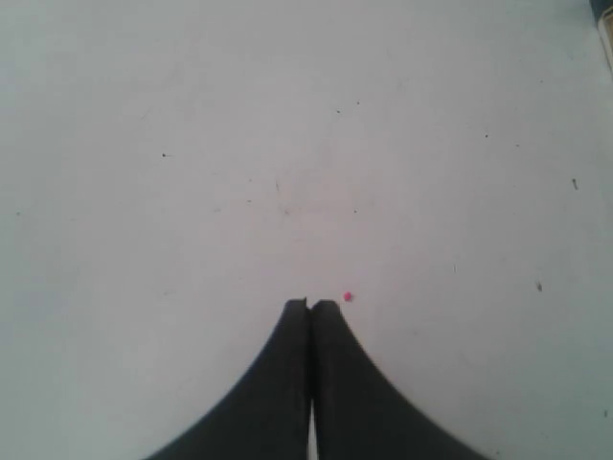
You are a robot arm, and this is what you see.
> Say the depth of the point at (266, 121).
About 10.6 in
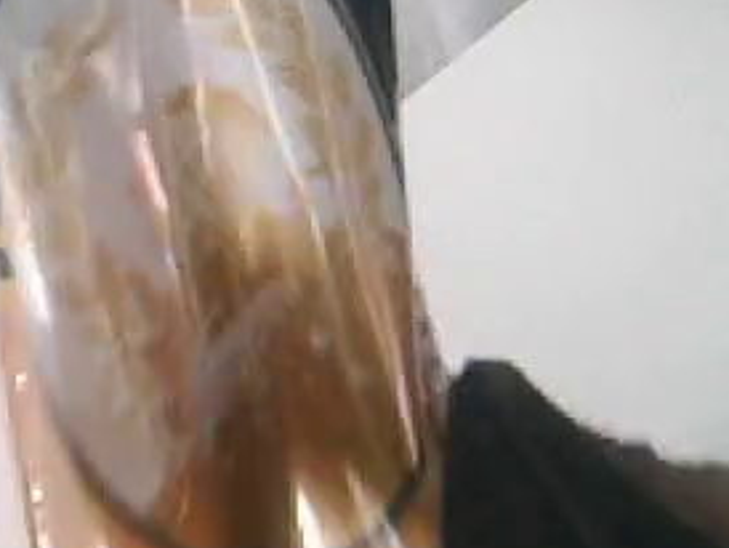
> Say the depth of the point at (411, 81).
About 30.8 in
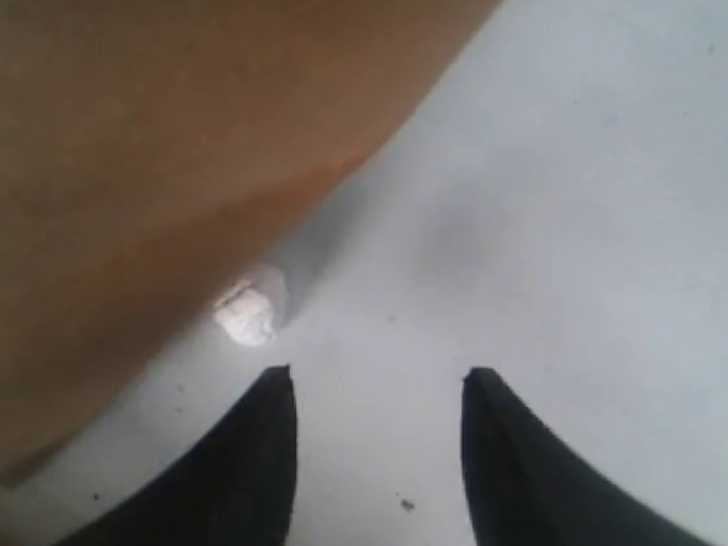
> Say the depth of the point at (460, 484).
About 6.3 in
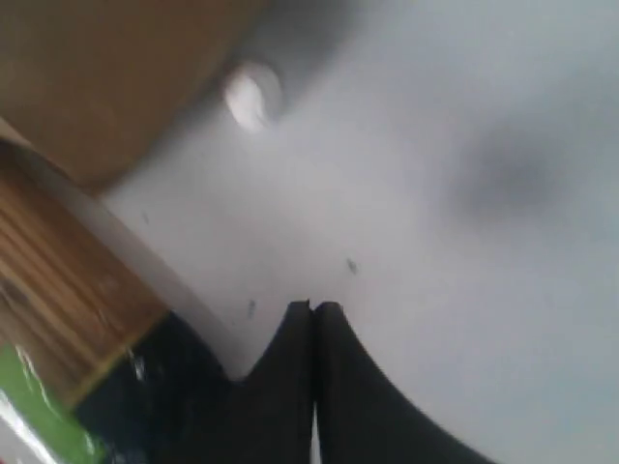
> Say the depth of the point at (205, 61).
About 5.1 in
